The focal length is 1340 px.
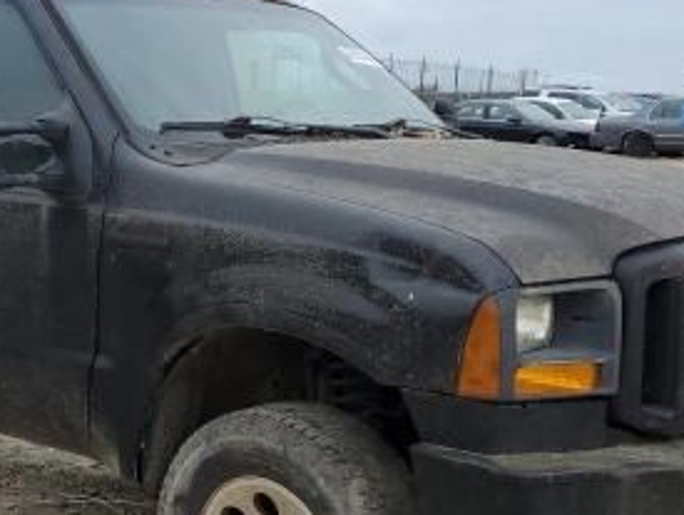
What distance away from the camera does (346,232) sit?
10.9 feet

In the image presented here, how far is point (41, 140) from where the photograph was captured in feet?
13.1

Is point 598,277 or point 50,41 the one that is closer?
point 598,277

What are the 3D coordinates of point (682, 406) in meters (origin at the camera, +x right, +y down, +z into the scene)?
(0.82, 0.36, 3.33)

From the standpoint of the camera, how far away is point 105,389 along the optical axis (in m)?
3.86

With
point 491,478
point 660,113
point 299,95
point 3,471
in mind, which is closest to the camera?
point 491,478

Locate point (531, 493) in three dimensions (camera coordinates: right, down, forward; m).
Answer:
(0.42, 0.53, 3.04)

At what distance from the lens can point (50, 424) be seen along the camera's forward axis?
4.04 meters

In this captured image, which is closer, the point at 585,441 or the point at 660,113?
the point at 585,441

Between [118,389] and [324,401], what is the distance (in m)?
0.61

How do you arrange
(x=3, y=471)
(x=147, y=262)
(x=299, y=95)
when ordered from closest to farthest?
(x=147, y=262) < (x=299, y=95) < (x=3, y=471)

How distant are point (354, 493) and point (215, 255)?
746 mm

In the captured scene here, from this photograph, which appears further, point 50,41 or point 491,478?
point 50,41

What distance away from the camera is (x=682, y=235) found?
345 cm

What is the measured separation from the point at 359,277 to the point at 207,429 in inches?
26.1

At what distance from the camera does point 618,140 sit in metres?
30.5

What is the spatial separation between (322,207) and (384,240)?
241mm

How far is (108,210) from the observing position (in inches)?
150

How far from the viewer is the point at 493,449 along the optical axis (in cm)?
312

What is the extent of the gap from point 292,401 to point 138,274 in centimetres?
56

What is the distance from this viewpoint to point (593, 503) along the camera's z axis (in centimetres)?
310

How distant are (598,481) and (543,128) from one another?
97.0 ft

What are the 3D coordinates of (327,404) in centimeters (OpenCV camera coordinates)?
(-4, 40, 366)
